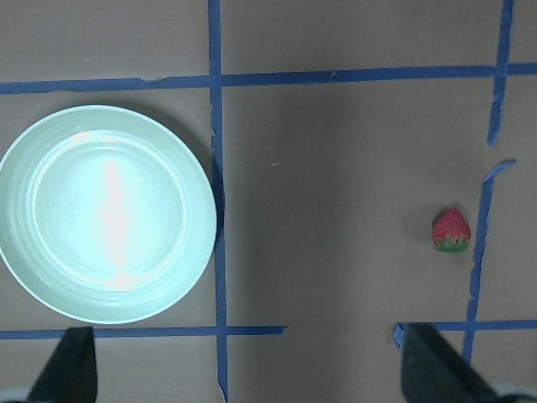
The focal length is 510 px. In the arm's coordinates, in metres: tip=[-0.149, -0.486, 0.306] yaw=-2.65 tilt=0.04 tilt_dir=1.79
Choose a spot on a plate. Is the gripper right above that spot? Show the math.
Plate: at (104, 216)
Where the gripper would land: (235, 173)
Gap right in the picture ≈ -0.120 m
Gap up in the picture ≈ -0.038 m
Picture right, in the arm's axes = (cos(yaw), sin(yaw)) = (cos(-2.65), sin(-2.65)) = (-0.882, -0.472)
Picture up, in the arm's axes = (-sin(yaw), cos(yaw)) = (0.472, -0.882)
Move = gap right × picture right + gap up × picture up = -0.120 × (-0.882, -0.472) + (-0.038) × (0.472, -0.882) = (0.088, 0.090) m
Goal = tip + move = (-0.149, -0.486) + (0.088, 0.090) = (-0.061, -0.396) m
Distance to move = √(0.088² + 0.090²) = 0.126 m
Lined up (within 0.02 m)? 0.126 ≥ 0.02, so no
